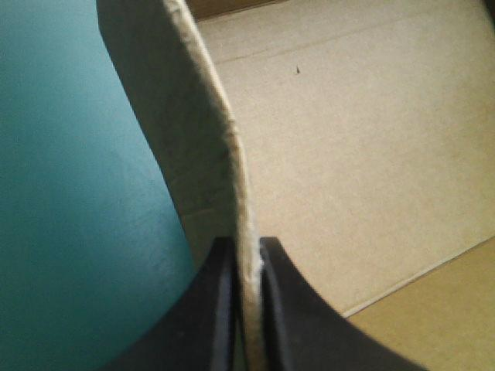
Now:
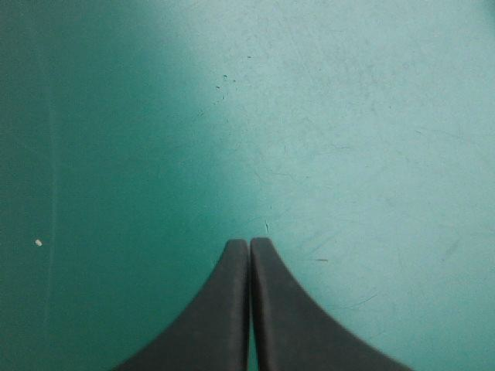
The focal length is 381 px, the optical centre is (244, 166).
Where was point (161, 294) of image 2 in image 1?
out of view
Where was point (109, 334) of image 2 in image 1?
out of view
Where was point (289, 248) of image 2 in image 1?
out of view
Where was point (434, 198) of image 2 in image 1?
out of view
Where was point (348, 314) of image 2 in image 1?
out of view
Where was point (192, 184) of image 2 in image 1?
out of view
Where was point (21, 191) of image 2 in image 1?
out of view
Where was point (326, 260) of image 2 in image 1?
out of view
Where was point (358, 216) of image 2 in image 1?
out of view
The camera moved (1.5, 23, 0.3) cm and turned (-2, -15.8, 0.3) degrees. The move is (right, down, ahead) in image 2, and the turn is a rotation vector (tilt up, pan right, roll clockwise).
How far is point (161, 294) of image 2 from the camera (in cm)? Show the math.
Match in image 1: out of view, so can't triangulate
Depth ≈ 30.4 cm
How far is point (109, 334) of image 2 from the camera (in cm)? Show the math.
Match in image 1: out of view, so can't triangulate
Depth ≈ 29.9 cm
